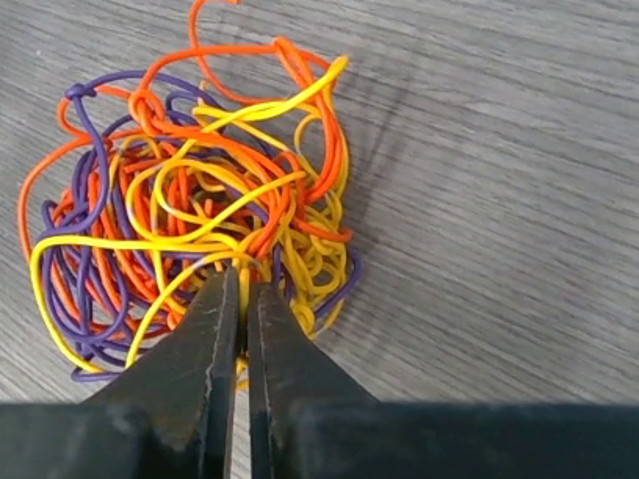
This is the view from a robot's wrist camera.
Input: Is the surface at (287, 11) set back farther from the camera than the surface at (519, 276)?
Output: yes
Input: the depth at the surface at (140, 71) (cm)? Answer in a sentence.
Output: The camera sees the surface at (140, 71) at a depth of 20.9cm.
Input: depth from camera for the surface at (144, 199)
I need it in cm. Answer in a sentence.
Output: The distance from the camera to the surface at (144, 199) is 17.0cm.
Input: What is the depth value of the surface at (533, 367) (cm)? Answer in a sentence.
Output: The depth of the surface at (533, 367) is 16.3cm.
